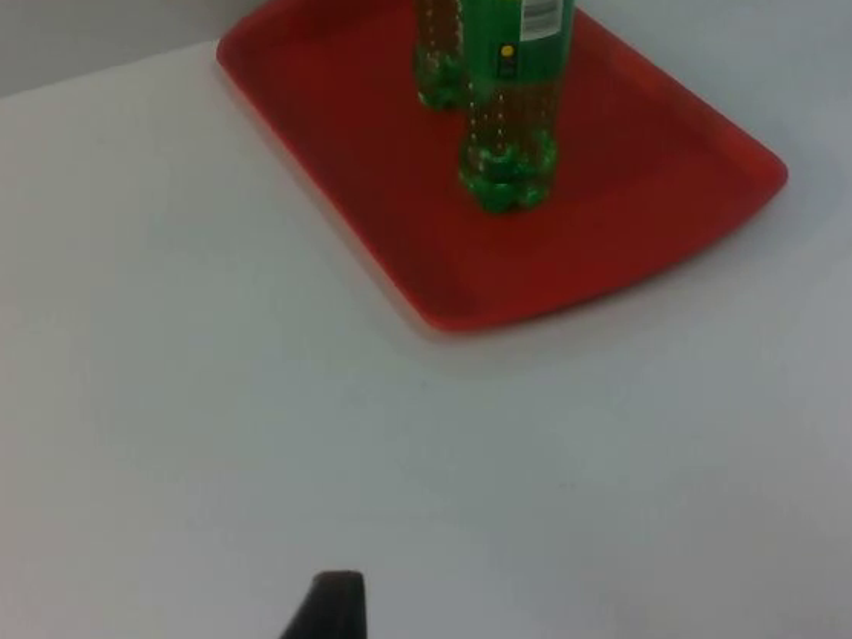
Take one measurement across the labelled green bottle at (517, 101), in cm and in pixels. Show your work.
True span ~ 5.1 cm
Endpoints: (467, 100), (558, 102)
Apparent span = sqrt((558 - 467)**2 + (102 - 100)**2) = 91 px
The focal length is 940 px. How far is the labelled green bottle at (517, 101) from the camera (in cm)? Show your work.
Depth = focal length * true span / apparent span = 940 * 5.1 / 91 = 52.7 cm
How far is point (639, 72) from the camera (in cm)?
66.1
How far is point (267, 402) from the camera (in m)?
0.503
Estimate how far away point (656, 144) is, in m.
0.621
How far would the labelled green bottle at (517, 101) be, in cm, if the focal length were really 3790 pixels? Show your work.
Depth = focal length * true span / apparent span = 3790 * 5.1 / 91 = 212.4 cm
